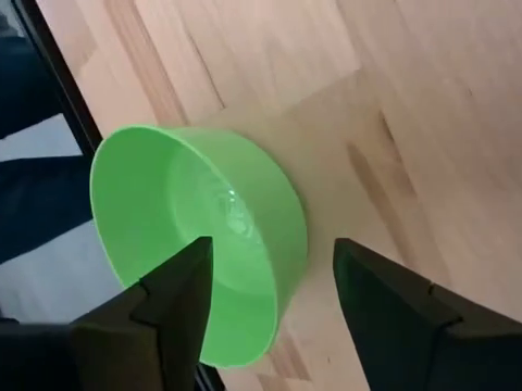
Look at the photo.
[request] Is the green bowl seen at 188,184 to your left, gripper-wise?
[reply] yes
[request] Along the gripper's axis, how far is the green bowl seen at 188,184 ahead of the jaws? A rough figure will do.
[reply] 3 inches
